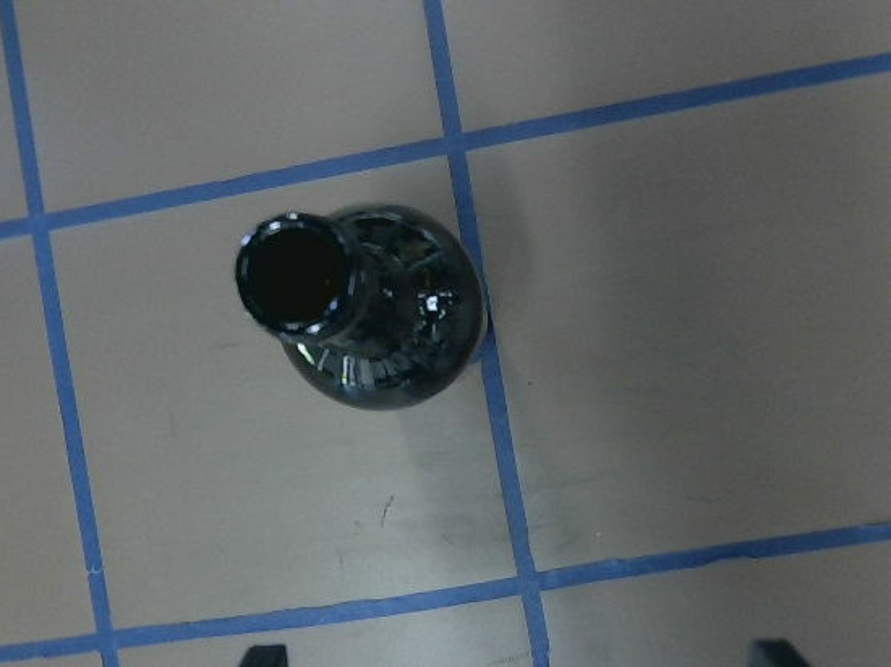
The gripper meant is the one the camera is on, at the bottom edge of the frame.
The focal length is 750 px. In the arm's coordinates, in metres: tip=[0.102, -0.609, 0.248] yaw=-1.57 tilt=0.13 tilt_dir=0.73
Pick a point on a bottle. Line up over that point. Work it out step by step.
Bottle: at (365, 290)
Spot straight below the gripper: (518, 493)
Gap right in the image: about -0.032 m
Gap up in the image: about 0.080 m
Image right, in the arm's axes = (cos(yaw), sin(yaw)) = (cos(-1.57), sin(-1.57)) = (0.001, -1.000)
Image up, in the arm's axes = (-sin(yaw), cos(yaw)) = (1.000, 0.001)
Move = gap right * image right + gap up * image up = -0.032 * (0.001, -1.000) + 0.080 * (1.000, 0.001) = (0.080, 0.032) m
Goal = tip + move = (0.102, -0.609) + (0.080, 0.032) = (0.182, -0.577) m
Length of the move = sqrt(0.080^2 + 0.032^2) = 0.086 m
Lined up already (within 0.02 m)? 0.086 >= 0.02, so no
